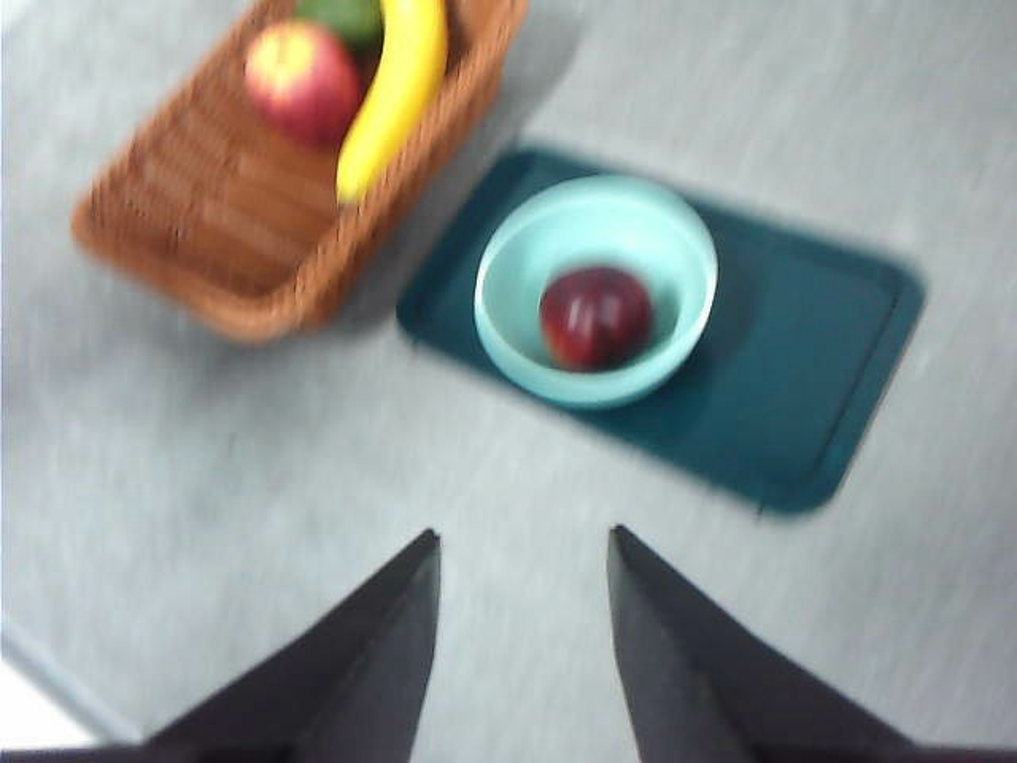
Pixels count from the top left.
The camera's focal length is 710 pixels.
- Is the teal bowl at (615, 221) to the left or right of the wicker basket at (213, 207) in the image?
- Right.
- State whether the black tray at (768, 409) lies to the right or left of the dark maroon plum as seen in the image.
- Right.
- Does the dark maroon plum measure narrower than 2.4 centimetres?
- Nope.
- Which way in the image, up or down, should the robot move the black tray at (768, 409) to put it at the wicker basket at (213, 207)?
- Up.
